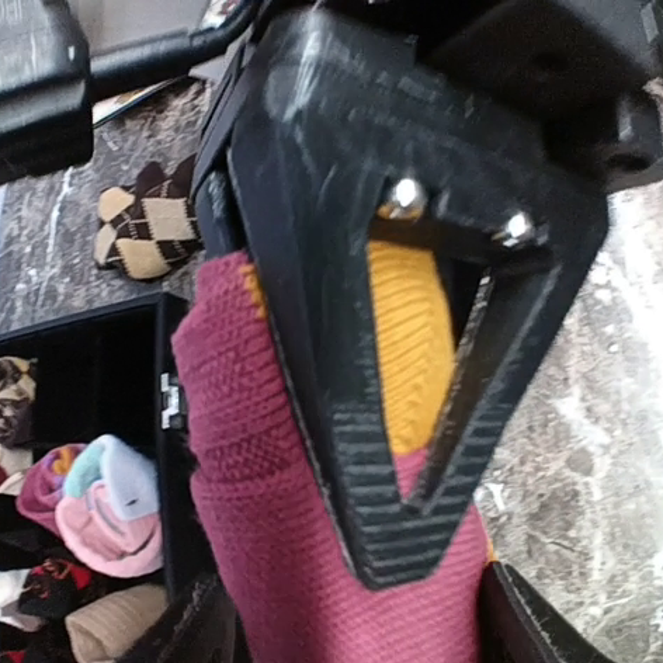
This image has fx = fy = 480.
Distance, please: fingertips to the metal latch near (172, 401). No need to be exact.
190 mm.
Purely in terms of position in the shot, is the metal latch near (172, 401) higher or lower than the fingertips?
Higher.
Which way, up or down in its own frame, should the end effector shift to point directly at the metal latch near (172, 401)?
Down.
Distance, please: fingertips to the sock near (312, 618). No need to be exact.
29 mm.
